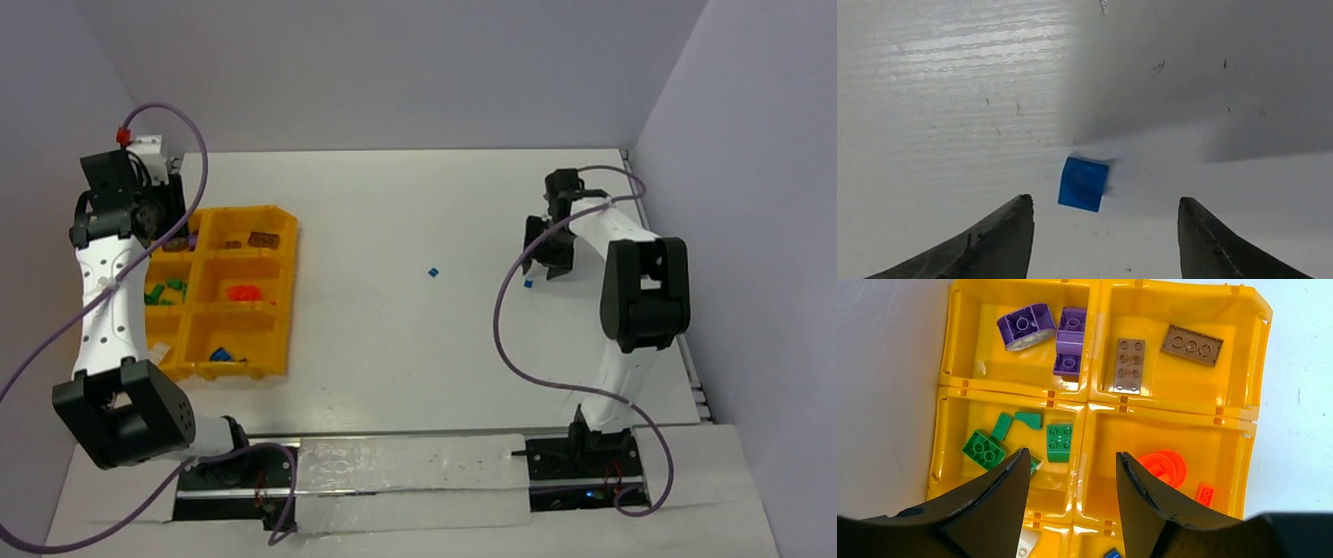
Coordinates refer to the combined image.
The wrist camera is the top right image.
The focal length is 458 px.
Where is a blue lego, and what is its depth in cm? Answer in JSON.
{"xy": [1083, 184], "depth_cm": 16.9}
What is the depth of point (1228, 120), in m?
0.151
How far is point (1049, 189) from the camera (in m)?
0.179
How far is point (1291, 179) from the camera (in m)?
0.162
